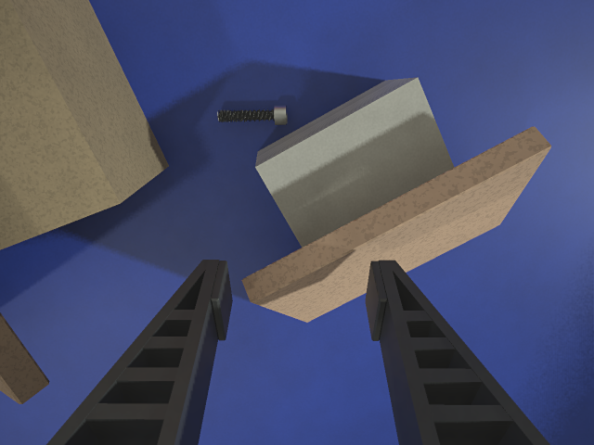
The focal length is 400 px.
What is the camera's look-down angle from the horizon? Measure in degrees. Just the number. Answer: 71
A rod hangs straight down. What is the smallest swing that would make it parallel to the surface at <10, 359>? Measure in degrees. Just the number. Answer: 40
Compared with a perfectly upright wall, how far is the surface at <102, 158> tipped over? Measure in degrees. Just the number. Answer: 0
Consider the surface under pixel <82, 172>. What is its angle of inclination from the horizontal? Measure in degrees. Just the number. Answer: 0
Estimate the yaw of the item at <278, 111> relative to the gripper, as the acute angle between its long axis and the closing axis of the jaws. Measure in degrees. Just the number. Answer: 1
